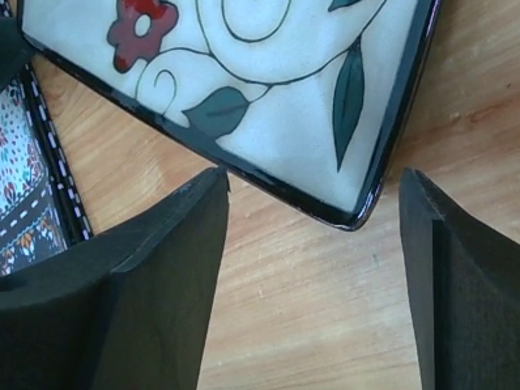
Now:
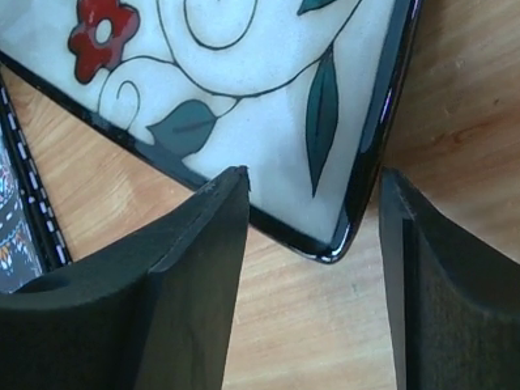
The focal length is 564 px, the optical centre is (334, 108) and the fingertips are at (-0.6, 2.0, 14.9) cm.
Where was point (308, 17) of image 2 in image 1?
[338, 13]
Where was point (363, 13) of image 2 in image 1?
[389, 10]
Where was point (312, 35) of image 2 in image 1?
[342, 29]
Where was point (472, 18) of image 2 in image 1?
[487, 14]
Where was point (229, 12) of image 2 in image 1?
[264, 8]
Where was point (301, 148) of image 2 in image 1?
[327, 129]
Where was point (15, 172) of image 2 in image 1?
[44, 160]
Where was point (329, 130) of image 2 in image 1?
[355, 112]
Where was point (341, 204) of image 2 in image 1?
[364, 178]
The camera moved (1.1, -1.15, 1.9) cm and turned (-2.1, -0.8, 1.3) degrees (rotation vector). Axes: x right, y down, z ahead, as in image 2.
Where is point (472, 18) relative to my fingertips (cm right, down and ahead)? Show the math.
Match in image 1: (487, 14)
Lens distortion: small
Corrected for the turn = (487, 14) rotated by (2.1, 0.8, -1.3) degrees = (494, -11)
Shift in y = -11 - 18 = -29 px
Pixels from centre = -11 - 108 = -119 px
Depth = (focal length · move down - pixels from centre · move ahead) / shift = (564 · (-1.15) - (-119) · 1.9) / (-29) = (-648.6 - (-226.1)) / (-29) = -422.5 / (-29) = 14.6 cm
Right of the camera = (x - centre x) · depth / focal length = (472 - 334) · 14.6 / 564 = 3.6 cm
Down from the camera = (y - centre y) · depth / focal length = (18 - 108) · 14.6 / 564 = -2.3 cm
Offset = (right, down, depth) - fingertips = (3.6, -2.3, 14.6) - (-0.6, 2.0, 14.9) = (4.2, -4.3, -0.3) cm
Would the fingertips close on that exact spot? no
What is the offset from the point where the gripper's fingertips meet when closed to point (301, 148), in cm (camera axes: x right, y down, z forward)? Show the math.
Match in image 1: (327, 129)
Lens distortion: small
Corrected for the turn = (327, 129) rotated by (2.1, 0.8, -1.3) degrees = (335, 108)
Shift in y = 108 - 148 = -40 px
Pixels from centre = 108 - 108 = 0 px
Depth = (focal length · move down - pixels from centre · move ahead) / shift = (564 · (-1.15) - 0 · 1.9) / (-40) = (-648.6 - 0) / (-40) = -648.6 / (-40) = 16.2 cm
Right of the camera = (x - centre x) · depth / focal length = (301 - 334) · 16.2 / 564 = -0.9 cm
Down from the camera = (y - centre y) · depth / focal length = (148 - 108) · 16.2 / 564 = 1.1 cm
Offset = (right, down, depth) - fingertips = (-0.9, 1.1, 16.2) - (-0.6, 2.0, 14.9) = (-0.3, -0.9, 1.3) cm
Would the fingertips close on that exact spot? maybe
